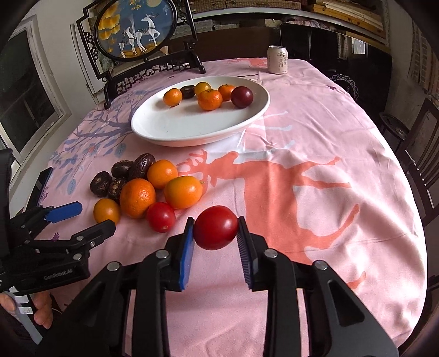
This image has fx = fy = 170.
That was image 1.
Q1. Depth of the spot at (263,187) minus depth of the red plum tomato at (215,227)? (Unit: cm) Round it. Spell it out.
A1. Eight centimetres.

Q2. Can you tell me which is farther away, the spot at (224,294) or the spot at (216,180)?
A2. The spot at (216,180).

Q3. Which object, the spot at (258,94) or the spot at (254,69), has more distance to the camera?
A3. The spot at (254,69).

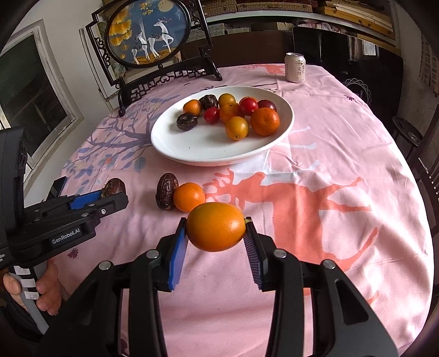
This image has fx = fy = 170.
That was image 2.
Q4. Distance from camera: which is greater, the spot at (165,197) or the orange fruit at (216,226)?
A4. The spot at (165,197).

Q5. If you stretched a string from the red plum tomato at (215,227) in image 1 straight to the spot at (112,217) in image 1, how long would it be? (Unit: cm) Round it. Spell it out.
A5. Fourteen centimetres.

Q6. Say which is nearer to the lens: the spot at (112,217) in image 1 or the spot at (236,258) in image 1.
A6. The spot at (236,258) in image 1.

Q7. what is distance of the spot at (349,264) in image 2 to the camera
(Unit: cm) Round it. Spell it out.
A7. Twelve centimetres.

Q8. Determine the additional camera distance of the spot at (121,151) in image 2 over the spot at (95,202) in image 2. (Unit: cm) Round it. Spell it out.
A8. Twenty-one centimetres.

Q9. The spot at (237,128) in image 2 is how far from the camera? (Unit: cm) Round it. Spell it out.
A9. Twenty-four centimetres.

